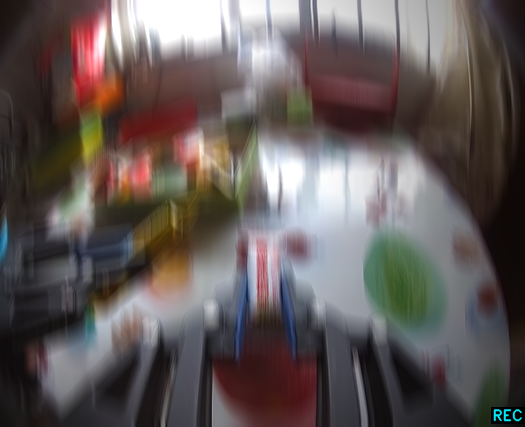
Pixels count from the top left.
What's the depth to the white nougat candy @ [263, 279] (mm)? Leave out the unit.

111

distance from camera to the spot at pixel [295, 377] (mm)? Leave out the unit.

102

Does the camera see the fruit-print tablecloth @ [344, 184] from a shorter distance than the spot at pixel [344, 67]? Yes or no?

yes

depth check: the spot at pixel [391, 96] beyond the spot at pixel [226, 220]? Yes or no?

yes

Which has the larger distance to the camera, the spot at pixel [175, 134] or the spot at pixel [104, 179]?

spot at pixel [175, 134]

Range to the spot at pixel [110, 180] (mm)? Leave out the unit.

205

